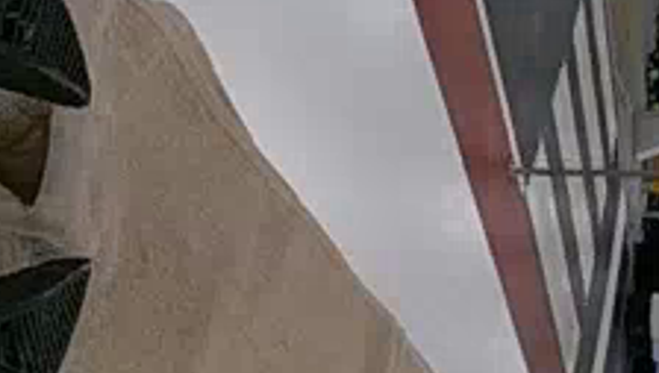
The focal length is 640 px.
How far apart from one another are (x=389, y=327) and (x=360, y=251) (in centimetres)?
6.8

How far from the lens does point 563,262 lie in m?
4.950

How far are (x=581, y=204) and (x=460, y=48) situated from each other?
9.812 ft

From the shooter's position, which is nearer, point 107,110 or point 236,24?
point 107,110

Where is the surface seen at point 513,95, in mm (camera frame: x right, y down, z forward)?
(1064, -531, 3726)

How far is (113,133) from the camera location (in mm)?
273

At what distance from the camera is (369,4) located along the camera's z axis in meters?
0.522

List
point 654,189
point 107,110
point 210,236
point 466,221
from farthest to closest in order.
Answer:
point 654,189, point 466,221, point 210,236, point 107,110

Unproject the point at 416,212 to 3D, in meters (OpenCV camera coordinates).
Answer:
(0.082, 0.025, 0.609)

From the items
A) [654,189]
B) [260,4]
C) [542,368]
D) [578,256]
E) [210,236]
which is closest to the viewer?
[210,236]

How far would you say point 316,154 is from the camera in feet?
1.501

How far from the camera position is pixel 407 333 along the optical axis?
595mm

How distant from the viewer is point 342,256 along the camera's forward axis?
458 mm

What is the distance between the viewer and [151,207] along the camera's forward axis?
29.9 centimetres

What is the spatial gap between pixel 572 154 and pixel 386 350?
5.028 meters

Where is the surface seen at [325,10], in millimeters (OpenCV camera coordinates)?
(-4, -129, 464)

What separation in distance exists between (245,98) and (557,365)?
4996 mm

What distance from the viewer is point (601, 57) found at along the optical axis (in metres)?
6.195

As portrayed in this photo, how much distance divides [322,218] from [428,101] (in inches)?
8.64

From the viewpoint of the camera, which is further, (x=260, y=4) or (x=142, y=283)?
(x=260, y=4)

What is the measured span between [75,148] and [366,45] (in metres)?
0.322

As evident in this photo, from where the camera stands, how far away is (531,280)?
4.139 m

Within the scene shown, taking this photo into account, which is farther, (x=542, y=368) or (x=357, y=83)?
(x=542, y=368)
